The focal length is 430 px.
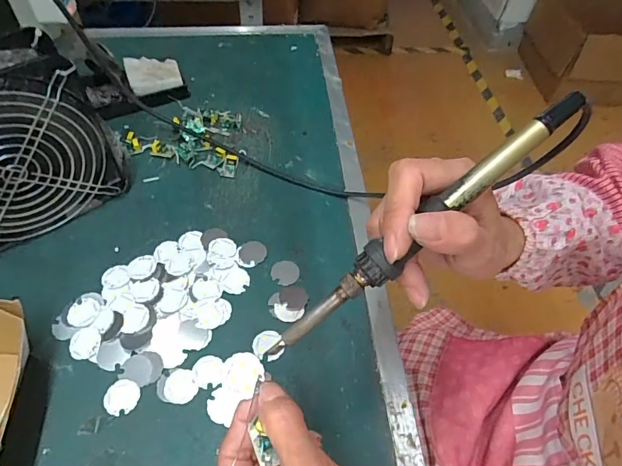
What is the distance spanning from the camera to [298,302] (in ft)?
1.192

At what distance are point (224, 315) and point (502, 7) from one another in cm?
215.2

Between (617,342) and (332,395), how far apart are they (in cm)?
19.1

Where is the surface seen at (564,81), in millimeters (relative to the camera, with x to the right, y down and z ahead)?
(1021, -610, 1742)

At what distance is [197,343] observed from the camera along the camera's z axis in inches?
13.35

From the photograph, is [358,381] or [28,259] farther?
[28,259]

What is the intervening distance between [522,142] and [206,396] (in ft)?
0.874

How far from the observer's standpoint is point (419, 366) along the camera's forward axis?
45.2 centimetres

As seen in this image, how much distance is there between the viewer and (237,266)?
383mm

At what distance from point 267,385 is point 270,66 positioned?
1.493ft

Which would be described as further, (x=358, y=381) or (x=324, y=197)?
(x=324, y=197)

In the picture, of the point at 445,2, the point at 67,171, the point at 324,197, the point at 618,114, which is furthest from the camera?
the point at 445,2

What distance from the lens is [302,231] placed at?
410mm

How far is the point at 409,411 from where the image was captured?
31.5cm

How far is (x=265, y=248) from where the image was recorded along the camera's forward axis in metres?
0.396

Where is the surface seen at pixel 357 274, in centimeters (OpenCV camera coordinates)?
(2.4, 2.2, 22.7)

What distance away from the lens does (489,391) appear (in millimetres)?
411

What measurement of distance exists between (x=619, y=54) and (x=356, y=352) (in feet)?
6.272

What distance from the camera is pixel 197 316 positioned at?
350 millimetres

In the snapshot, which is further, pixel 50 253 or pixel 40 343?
pixel 50 253

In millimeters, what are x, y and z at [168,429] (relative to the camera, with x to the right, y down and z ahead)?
(-100, 137, 302)

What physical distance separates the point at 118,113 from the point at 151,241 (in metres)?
0.180

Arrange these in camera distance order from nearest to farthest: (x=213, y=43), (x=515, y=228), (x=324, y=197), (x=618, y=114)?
(x=515, y=228)
(x=324, y=197)
(x=213, y=43)
(x=618, y=114)
